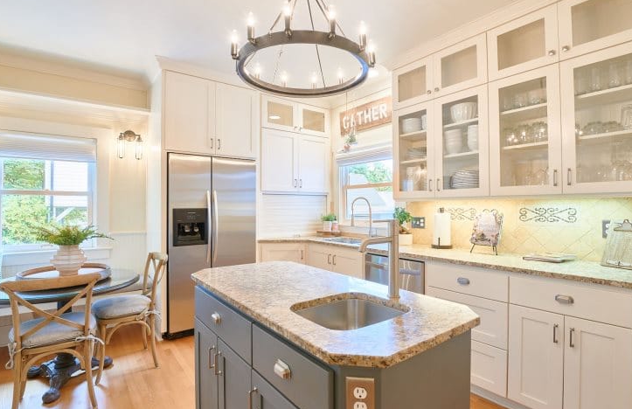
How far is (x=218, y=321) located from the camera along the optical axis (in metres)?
1.53

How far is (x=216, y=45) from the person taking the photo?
289cm

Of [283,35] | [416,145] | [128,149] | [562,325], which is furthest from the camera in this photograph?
[128,149]

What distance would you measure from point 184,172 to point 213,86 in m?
0.99

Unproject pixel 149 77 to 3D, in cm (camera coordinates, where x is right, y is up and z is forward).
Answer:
(-183, 139, 351)

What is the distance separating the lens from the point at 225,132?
3.53m

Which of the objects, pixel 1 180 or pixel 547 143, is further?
pixel 1 180

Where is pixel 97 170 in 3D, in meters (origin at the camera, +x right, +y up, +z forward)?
(-2.43, 0.38, 3.57)

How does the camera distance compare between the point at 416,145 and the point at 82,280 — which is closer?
the point at 82,280

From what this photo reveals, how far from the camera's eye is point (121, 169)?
146 inches

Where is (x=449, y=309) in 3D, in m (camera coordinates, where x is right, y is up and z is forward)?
(0.52, -0.41, 1.24)

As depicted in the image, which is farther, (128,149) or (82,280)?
(128,149)

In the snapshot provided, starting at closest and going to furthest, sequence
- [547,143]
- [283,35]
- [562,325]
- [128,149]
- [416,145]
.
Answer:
[283,35] < [562,325] < [547,143] < [416,145] < [128,149]

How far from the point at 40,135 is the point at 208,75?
1819 mm

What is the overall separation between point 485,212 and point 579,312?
3.33 feet

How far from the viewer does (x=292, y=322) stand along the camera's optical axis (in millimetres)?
1069

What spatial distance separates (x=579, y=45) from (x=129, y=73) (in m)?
4.02

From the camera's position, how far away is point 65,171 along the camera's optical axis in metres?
3.50

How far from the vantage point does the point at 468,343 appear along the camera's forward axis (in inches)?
44.9

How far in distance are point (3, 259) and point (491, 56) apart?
4.67m

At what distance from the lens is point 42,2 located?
7.49 ft

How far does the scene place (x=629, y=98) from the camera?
1.88m

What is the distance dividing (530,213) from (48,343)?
345 cm
